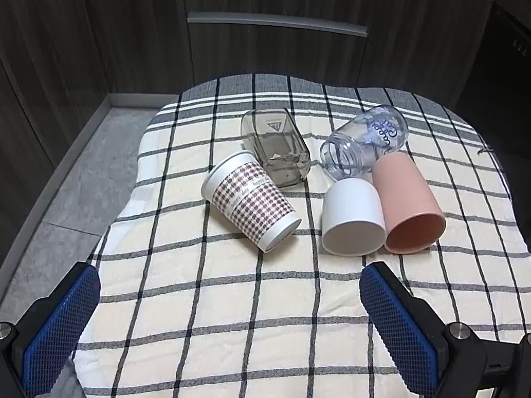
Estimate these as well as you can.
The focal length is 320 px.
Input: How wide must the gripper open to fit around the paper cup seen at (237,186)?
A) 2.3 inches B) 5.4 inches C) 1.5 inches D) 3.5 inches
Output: A
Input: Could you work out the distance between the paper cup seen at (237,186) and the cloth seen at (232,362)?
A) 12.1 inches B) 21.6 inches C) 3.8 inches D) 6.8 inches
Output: D
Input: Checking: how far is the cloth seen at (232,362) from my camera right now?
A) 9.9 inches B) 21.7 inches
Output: A
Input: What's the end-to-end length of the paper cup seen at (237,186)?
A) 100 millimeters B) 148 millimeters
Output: A
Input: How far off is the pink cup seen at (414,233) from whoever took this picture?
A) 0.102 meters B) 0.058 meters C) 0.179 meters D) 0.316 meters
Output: D
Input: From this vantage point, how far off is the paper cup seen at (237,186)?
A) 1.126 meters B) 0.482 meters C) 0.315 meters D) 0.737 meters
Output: C
